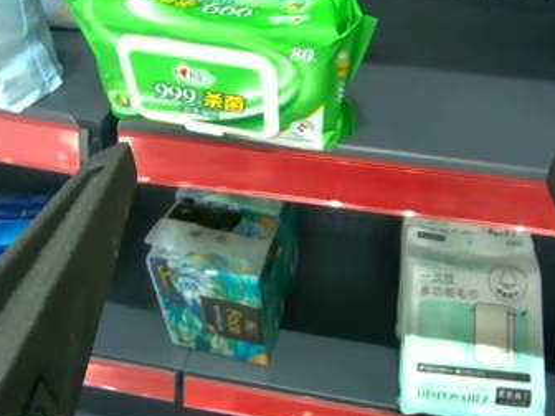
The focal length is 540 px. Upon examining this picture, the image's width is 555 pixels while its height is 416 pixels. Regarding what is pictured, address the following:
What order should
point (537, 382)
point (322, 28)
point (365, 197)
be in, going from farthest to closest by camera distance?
point (537, 382) → point (365, 197) → point (322, 28)

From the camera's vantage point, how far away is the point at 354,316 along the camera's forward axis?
81.6 centimetres

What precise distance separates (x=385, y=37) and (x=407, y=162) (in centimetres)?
18.0

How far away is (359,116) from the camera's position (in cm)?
43.5

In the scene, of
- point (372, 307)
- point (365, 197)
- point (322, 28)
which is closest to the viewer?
point (322, 28)

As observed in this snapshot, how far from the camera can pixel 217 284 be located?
672 mm

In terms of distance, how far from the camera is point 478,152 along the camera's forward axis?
1.337 ft

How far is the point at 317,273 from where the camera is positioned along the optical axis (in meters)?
0.87

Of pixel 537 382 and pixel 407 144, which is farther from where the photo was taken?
pixel 537 382

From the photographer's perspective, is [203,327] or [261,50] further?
[203,327]

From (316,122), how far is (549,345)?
0.55 metres

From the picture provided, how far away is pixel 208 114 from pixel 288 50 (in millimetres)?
79

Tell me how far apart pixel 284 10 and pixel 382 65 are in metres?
0.16

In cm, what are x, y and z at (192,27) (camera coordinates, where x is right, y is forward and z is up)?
(-5.5, 35.0, 11.6)

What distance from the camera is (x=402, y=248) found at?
2.470 feet

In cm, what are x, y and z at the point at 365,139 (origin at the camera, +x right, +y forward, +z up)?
(6.8, 41.7, 5.3)

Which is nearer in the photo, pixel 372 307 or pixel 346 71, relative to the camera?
pixel 346 71

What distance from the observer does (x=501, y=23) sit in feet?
1.78

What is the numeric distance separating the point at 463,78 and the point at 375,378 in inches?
17.12

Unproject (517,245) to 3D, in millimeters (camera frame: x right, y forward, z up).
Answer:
(331, 738, -52)

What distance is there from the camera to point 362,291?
0.84 m

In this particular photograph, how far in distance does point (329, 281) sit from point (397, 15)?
44.1 cm

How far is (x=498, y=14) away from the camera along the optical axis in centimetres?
55.5
